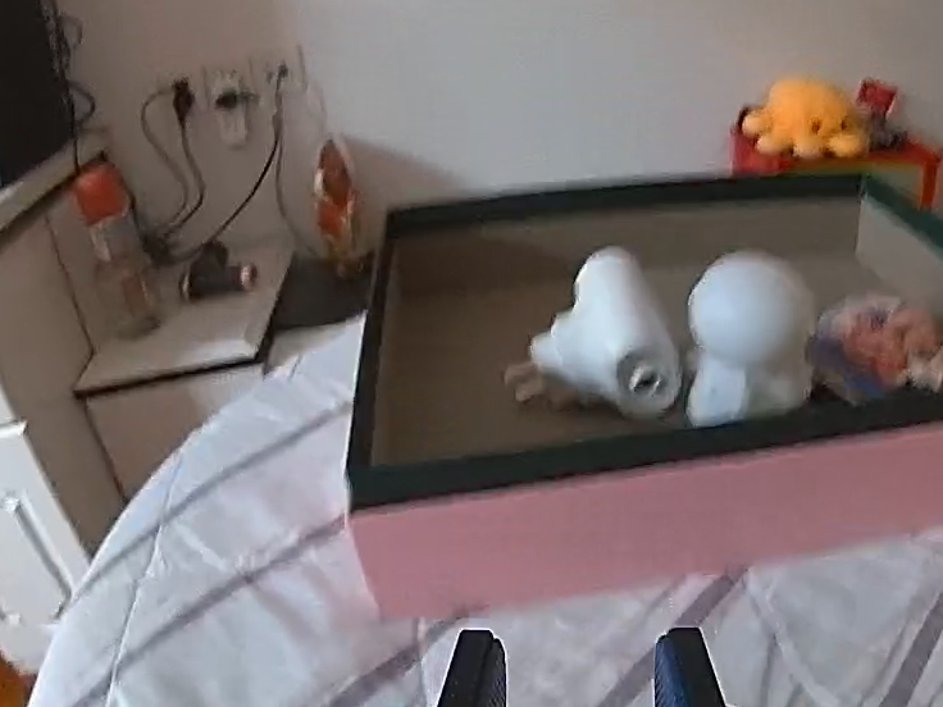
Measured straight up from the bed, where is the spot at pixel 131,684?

It's 0.0cm up.

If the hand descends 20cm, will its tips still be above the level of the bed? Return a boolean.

false

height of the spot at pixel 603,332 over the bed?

It's 4.3cm up.

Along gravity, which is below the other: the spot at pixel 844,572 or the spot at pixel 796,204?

It's the spot at pixel 844,572.

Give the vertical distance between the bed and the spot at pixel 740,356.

Its height is 4.3cm.

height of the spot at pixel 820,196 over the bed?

Its height is 4.2cm.

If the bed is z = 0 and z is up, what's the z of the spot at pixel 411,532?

Its height is 3.3cm.

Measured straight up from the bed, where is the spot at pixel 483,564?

Its height is 1.8cm.

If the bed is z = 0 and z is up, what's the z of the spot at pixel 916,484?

Its height is 2.2cm.

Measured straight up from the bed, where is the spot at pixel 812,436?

Its height is 4.8cm.

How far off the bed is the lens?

The camera is at 18.5cm.

